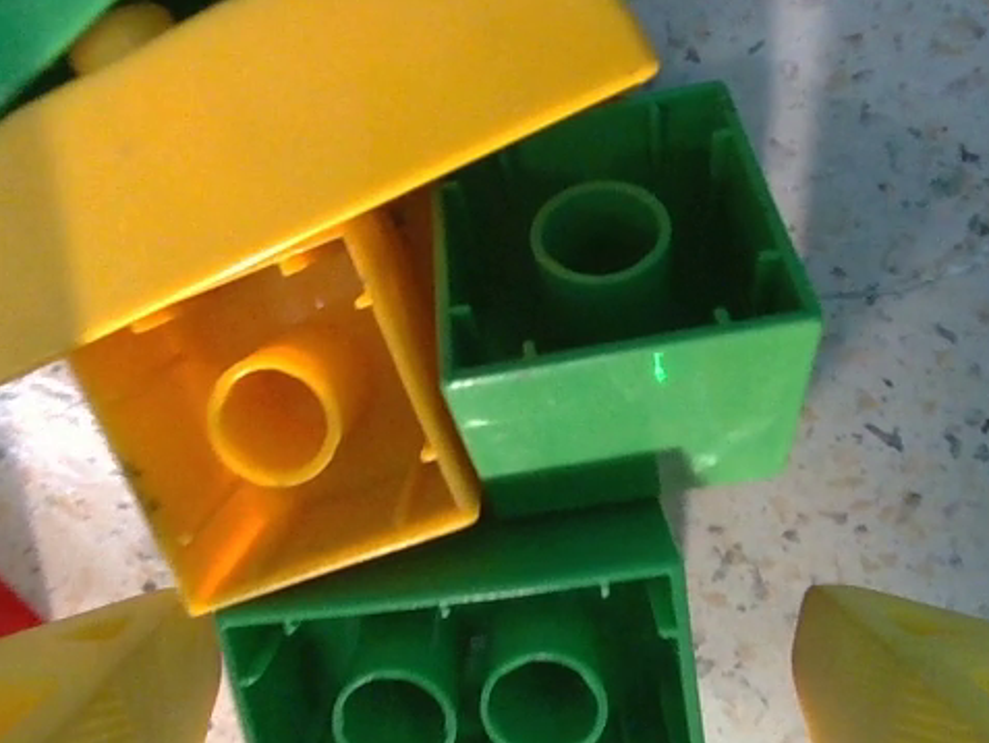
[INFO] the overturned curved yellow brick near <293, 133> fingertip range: 6.0 centimetres.
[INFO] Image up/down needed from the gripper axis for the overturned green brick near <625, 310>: Up.
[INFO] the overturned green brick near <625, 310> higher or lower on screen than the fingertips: Higher.
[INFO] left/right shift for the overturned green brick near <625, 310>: Right: 1.1 centimetres.
